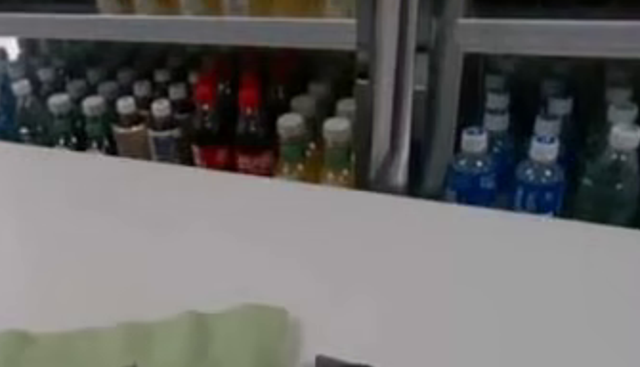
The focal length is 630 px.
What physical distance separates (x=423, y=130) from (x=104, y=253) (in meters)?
0.590

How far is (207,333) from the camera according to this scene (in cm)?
23.8

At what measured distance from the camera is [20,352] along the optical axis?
229 millimetres

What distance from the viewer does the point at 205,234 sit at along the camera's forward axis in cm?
29.9

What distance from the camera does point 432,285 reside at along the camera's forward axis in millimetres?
263

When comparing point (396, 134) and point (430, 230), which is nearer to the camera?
point (430, 230)

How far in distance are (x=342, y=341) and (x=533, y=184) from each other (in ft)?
2.119

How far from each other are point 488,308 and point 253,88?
71.6 centimetres

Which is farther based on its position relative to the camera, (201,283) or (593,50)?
(593,50)

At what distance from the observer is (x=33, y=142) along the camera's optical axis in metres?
1.104

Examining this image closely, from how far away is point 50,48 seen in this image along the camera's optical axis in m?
1.241

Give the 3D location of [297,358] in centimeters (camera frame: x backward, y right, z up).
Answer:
(-22.8, -0.9, -6.4)

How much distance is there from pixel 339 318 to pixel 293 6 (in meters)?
0.663

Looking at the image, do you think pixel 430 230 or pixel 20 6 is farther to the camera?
pixel 20 6

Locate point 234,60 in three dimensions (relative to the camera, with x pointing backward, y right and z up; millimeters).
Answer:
(-1025, -142, 198)

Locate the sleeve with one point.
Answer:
[75,364]

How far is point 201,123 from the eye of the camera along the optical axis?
956mm

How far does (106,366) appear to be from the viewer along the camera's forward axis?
0.224 meters
